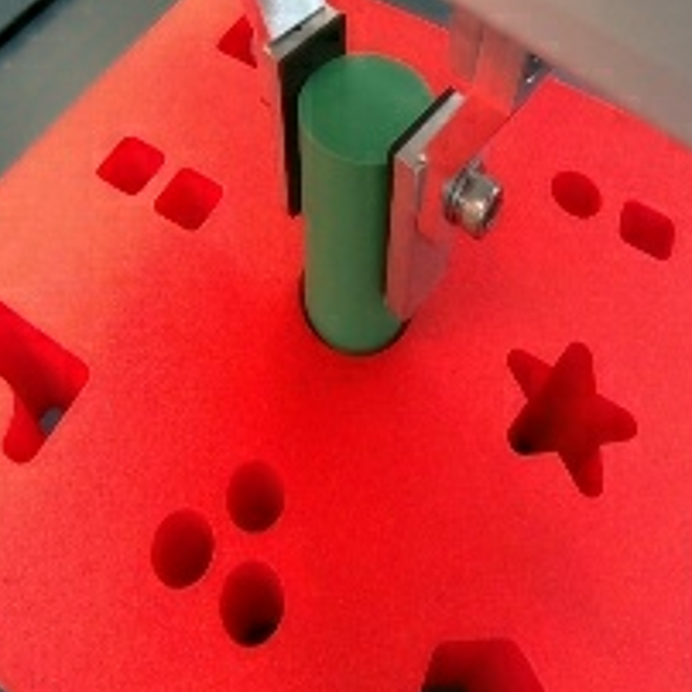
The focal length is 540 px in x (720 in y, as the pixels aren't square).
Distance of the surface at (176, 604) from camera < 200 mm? yep
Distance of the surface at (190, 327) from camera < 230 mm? yep
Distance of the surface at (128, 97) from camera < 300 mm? yep
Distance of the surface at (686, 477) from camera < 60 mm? nope
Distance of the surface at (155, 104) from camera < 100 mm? nope
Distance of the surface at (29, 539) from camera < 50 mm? nope
